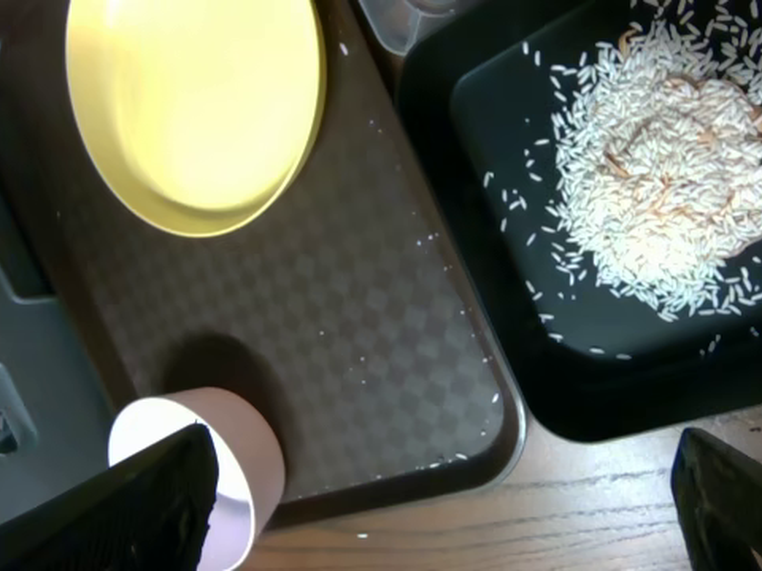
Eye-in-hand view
Query: left or right of the jaws: the dark brown serving tray at column 310, row 311
A: left B: right
Result: A
Query: How far across, left or right, is the black tray at column 599, row 397 from the jaws?
A: left: 77 millimetres B: right: 77 millimetres
Result: B
Query: What's the approach distance from the fingertips to the dark brown serving tray at column 310, row 311?
A: 321 millimetres B: 203 millimetres C: 508 millimetres D: 128 millimetres
Result: B
